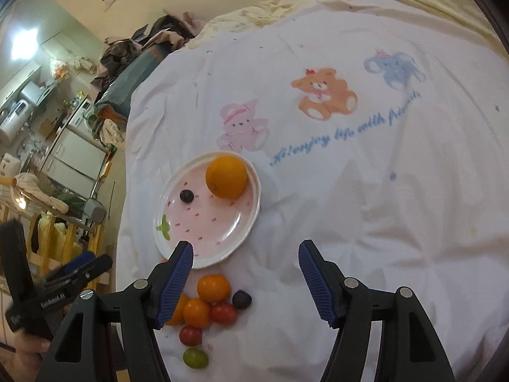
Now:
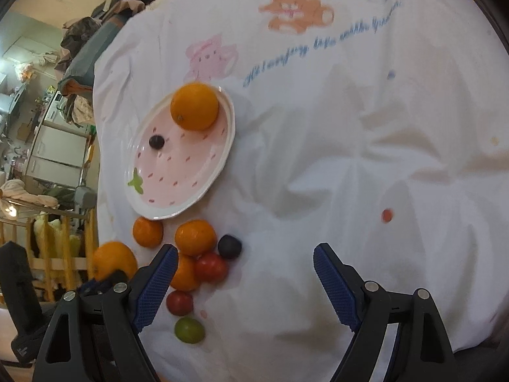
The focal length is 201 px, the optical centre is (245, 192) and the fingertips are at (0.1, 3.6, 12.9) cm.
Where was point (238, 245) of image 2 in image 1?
[249, 299]
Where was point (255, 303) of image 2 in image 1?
[256, 344]
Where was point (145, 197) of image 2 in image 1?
[171, 243]
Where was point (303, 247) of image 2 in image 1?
[300, 308]
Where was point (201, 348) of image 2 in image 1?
[203, 373]
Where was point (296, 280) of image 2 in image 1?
[292, 332]
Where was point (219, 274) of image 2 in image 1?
[229, 319]
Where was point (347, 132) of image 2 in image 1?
[348, 223]
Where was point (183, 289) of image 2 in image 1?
[196, 325]
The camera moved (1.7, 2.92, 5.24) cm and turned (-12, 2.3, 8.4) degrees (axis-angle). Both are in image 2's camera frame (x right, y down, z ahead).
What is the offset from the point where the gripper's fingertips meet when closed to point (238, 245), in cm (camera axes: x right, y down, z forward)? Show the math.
Match in image 1: (249, 299)
Lens distortion: too large to triangulate
Depth ≈ 18.8 cm
Right of the camera = (x − centre x) × depth / focal length = (238 − 245) × 18.8 / 201 = -0.7 cm
Down from the camera = (y − centre y) × depth / focal length = (245 − 192) × 18.8 / 201 = 5.0 cm
From the fingertips = (right, down, depth) − fingertips = (-0.7, 5.0, 18.8) − (0.1, 3.6, 12.9) = (-0.8, 1.4, 5.9) cm
Between the fingers? no
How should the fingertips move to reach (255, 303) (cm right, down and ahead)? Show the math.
Match in image 1: (256, 344)
Lens distortion: too large to triangulate
Depth ≈ 15.3 cm
Right of the camera ≈ 0.9 cm
Down from the camera ≈ 9.4 cm
From the fingertips = (right, down, depth) − fingertips = (0.9, 9.4, 15.3) − (0.1, 3.6, 12.9) = (0.8, 5.8, 2.4) cm
Between the fingers? no
